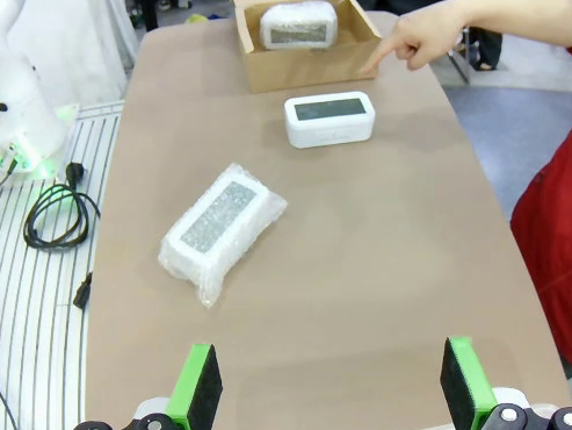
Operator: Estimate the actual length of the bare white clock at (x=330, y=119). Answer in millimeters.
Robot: 139 mm
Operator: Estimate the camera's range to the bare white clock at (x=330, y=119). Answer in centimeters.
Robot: 62.6 cm
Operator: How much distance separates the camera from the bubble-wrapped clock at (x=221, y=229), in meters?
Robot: 0.497 m
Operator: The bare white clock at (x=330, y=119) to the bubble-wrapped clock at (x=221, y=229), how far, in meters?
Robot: 0.250 m
